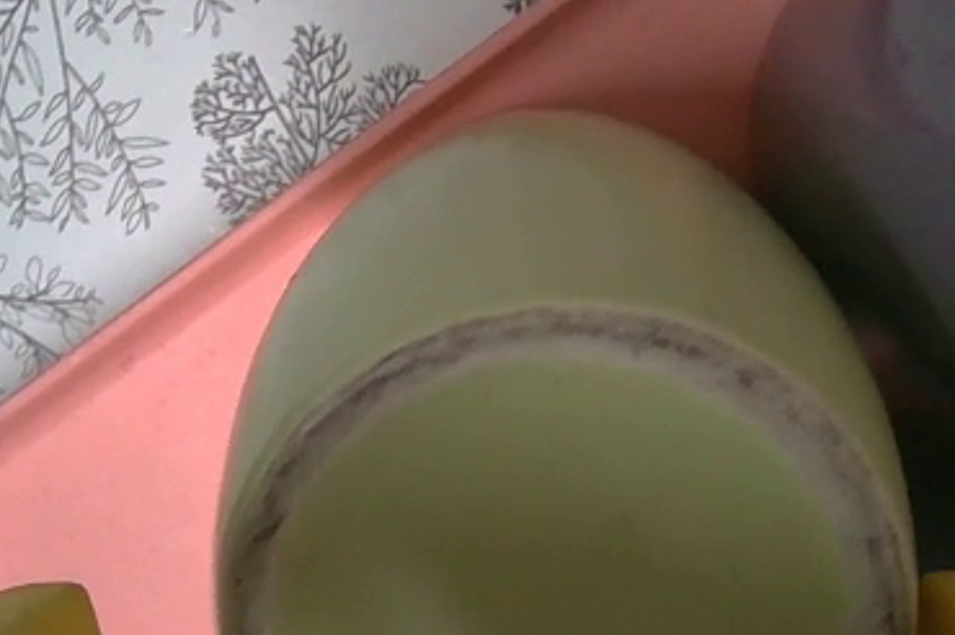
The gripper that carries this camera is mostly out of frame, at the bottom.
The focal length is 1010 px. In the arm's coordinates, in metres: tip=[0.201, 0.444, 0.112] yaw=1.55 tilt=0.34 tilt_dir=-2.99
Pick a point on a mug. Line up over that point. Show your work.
Mug: at (566, 538)
Where the gripper would land: (502, 626)
Offset right in the image ≈ 0.006 m
Offset up in the image ≈ 0.013 m
Image right, in the arm's axes = (cos(yaw), sin(yaw)) = (cos(1.55), sin(1.55)) = (0.021, 1.000)
Image up, in the arm's axes = (-sin(yaw), cos(yaw)) = (-1.000, 0.021)
Move = offset right × image right + offset up × image up = 0.006 × (0.021, 1.000) + 0.013 × (-1.000, 0.021) = (-0.013, 0.006) m
Goal = tip + move = (0.201, 0.444) + (-0.013, 0.006) = (0.188, 0.450) m
Distance to move = √((-0.013)² + 0.006²) = 0.014 m
Lined up already (within 0.02 m)? 0.014 < 0.02, so yes
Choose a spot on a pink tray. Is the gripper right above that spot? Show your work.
Pink tray: at (89, 481)
Where the gripper would land: (502, 626)
Offset right in the image ≈ -0.084 m
Offset up in the image ≈ -0.019 m, ignoring height (the point only appears above the landing spot because of the viewpoint)
Image right, in the arm's axes = (cos(yaw), sin(yaw)) = (cos(1.55), sin(1.55)) = (0.021, 1.000)
Image up, in the arm's axes = (-sin(yaw), cos(yaw)) = (-1.000, 0.021)
Move = offset right × image right + offset up × image up = -0.084 × (0.021, 1.000) + (-0.019) × (-1.000, 0.021) = (0.017, -0.084) m
Goal = tip + move = (0.201, 0.444) + (0.017, -0.084) = (0.218, 0.360) m
Distance to move = √(0.017² + (-0.084)²) = 0.086 m
Lined up (within 0.02 m)? 0.086 ≥ 0.02, so no
